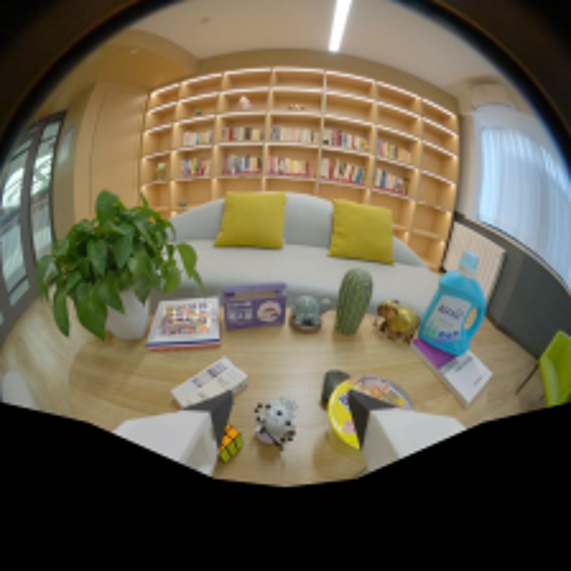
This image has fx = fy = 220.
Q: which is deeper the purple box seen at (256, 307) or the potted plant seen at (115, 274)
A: the purple box
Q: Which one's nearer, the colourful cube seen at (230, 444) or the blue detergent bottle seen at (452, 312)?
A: the colourful cube
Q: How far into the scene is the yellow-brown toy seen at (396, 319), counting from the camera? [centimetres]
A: approx. 52.4 cm
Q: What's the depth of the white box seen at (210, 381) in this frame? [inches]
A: approx. 15.0 in
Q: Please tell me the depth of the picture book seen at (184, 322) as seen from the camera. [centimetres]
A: approx. 53.4 cm
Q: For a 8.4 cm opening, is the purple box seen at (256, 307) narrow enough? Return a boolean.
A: false
